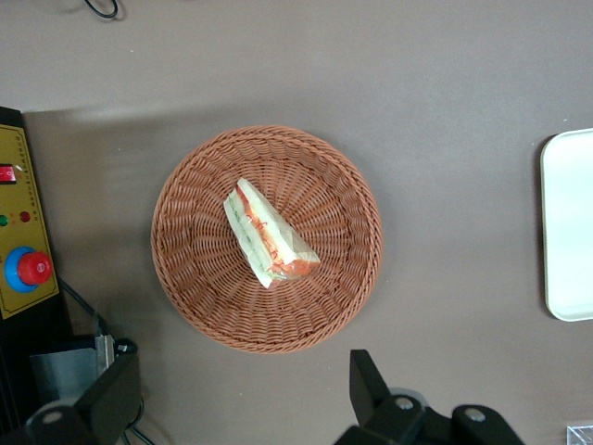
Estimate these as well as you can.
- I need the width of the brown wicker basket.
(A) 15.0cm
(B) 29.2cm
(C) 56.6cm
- (B) 29.2cm
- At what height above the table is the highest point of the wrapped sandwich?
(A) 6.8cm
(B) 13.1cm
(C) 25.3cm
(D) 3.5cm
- (B) 13.1cm
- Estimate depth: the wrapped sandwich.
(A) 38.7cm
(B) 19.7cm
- (A) 38.7cm
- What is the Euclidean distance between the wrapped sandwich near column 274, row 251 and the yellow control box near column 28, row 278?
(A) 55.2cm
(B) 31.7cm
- (B) 31.7cm
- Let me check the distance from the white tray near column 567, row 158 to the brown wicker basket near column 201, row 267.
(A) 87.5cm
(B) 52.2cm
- (B) 52.2cm
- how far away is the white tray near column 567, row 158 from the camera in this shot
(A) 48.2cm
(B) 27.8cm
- (A) 48.2cm
